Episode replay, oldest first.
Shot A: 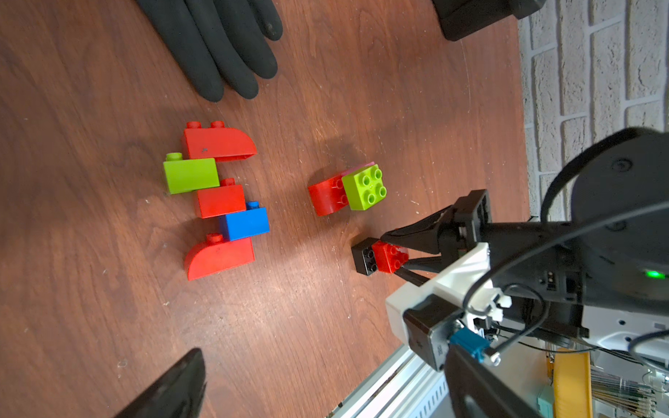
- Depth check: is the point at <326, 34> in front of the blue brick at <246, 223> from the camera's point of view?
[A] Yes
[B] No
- B
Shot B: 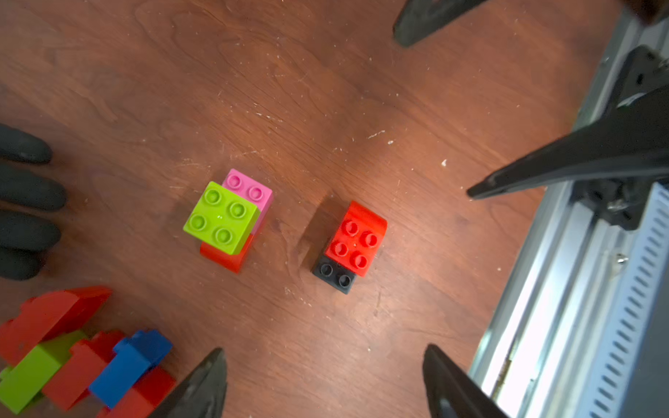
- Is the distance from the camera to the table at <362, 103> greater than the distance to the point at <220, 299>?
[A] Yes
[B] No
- A
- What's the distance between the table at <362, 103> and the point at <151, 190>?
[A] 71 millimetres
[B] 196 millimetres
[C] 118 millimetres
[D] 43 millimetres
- B
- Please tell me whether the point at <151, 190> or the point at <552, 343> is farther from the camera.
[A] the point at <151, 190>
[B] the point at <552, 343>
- B
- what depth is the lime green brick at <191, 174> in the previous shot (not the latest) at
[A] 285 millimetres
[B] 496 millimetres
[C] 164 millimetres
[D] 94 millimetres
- C
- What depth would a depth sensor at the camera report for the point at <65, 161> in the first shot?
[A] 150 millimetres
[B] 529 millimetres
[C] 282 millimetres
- A
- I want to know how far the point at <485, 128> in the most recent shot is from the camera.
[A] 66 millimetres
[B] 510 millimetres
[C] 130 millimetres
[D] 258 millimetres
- D
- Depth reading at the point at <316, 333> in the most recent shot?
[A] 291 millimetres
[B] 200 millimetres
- B
